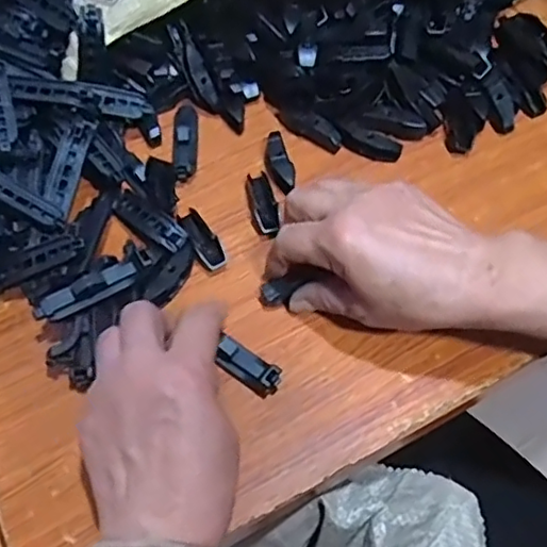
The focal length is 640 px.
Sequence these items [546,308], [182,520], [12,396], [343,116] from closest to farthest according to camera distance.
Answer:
[182,520], [546,308], [12,396], [343,116]

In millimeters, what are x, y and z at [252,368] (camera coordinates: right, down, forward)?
(-13, 57, 384)

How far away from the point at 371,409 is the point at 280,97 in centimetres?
24.0

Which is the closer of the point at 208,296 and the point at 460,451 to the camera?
the point at 208,296

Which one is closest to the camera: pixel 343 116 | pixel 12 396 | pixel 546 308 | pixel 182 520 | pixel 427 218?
pixel 182 520

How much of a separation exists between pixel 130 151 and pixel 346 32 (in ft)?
0.626

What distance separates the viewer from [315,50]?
1.608ft

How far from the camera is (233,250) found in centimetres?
43.3

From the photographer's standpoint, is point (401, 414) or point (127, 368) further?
point (401, 414)

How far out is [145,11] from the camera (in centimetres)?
46.1

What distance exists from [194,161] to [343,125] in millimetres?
112

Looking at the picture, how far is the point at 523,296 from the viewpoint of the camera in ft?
1.049

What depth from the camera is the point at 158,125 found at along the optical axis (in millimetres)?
481

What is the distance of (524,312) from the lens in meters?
0.319

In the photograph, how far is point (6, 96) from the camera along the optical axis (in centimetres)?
43.0

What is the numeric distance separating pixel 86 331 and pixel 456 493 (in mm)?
258

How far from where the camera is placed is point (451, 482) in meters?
0.422

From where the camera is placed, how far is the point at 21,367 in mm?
397

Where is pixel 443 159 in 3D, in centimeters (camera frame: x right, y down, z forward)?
(12.3, -8.3, 46.4)

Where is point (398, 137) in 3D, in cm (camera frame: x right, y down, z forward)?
(9.3, -10.1, 47.7)

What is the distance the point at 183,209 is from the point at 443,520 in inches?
10.43

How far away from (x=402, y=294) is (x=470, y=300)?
0.112 ft
